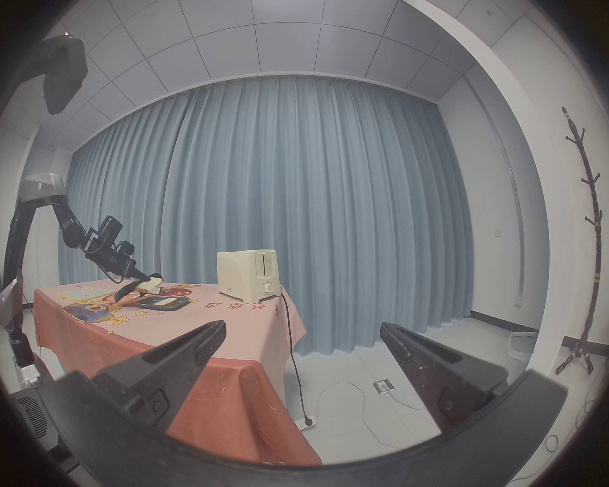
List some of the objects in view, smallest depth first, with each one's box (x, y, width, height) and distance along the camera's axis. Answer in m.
cream toaster: [217, 250, 64, 54]; 0.465 m
blue curtain: [67, 76, 406, 278]; 1.339 m

